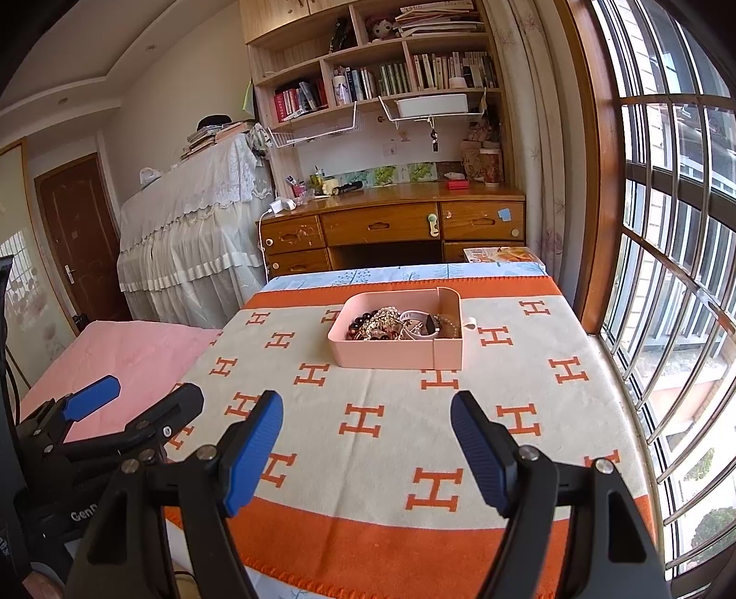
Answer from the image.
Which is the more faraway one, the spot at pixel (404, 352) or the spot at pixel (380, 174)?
spot at pixel (380, 174)

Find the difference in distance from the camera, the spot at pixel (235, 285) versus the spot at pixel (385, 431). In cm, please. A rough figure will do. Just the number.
107

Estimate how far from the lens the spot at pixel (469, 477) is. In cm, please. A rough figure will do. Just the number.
21

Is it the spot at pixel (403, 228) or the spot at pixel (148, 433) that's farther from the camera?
spot at pixel (403, 228)

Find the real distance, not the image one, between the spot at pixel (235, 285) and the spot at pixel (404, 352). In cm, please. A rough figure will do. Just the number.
124

